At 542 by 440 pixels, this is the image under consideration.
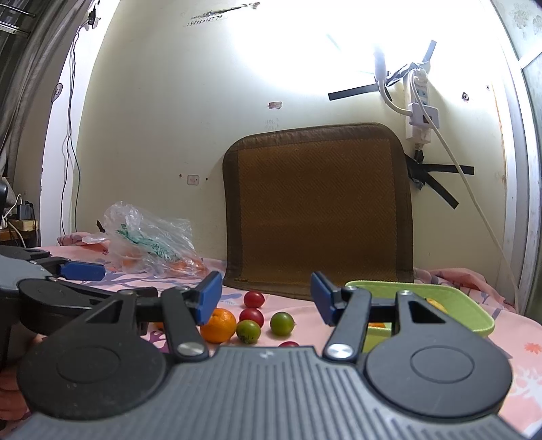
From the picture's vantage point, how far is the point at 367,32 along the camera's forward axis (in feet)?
1.50

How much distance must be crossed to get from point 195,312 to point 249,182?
46.5cm

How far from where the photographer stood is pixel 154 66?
632mm

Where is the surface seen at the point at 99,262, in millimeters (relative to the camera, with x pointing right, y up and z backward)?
(-405, -112, -516)

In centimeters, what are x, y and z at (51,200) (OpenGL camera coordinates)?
(-76.7, 5.9, -66.9)

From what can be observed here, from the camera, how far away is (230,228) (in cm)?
55.8

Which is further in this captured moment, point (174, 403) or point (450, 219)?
point (450, 219)

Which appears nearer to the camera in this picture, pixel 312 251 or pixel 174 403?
pixel 174 403

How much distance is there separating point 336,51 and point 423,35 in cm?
25.0

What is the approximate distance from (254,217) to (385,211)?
269mm

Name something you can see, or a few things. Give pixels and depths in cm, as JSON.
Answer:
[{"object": "tray", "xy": [470, 314], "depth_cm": 20.6}, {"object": "tangerine", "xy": [218, 325], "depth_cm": 24.5}]

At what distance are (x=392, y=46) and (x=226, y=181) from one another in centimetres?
52.1

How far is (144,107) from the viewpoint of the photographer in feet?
2.10

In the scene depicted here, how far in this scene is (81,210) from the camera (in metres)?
0.74

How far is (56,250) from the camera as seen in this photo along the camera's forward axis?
529 millimetres

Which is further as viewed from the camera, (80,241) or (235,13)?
(80,241)

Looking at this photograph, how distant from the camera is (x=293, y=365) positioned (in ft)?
0.17

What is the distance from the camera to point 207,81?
0.58 m
